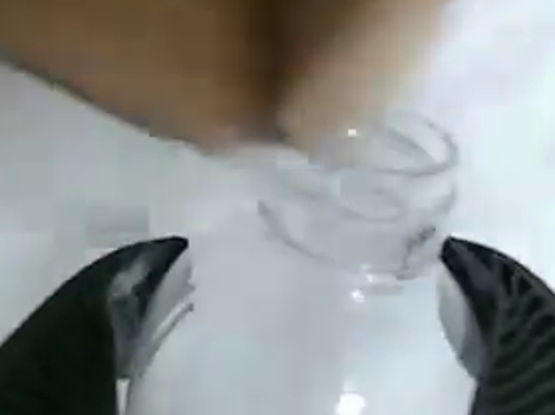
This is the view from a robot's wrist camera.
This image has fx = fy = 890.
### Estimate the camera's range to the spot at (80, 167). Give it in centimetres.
Looks like 12.3 centimetres.

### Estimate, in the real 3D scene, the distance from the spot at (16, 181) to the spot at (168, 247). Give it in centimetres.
Straight line: 2.2 centimetres.

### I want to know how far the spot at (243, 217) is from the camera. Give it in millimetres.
Approximately 126 millimetres.

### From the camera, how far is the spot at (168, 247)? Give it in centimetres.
Depth: 12.5 centimetres.

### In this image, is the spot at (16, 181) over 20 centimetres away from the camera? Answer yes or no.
No.

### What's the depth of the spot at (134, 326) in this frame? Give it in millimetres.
Roughly 116 millimetres from the viewpoint.

